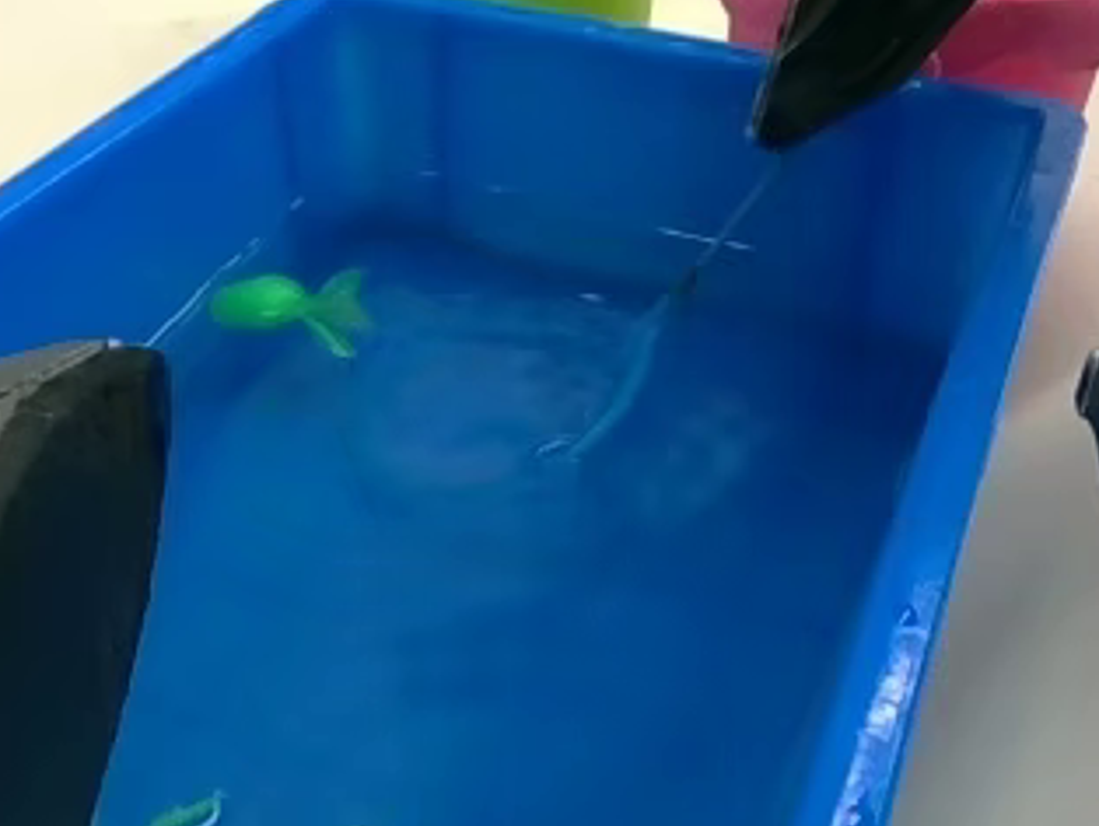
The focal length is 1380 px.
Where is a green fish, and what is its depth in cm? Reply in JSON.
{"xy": [271, 302], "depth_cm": 33.9}
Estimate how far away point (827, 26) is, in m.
0.26
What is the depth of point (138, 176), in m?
0.30
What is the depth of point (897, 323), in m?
0.32
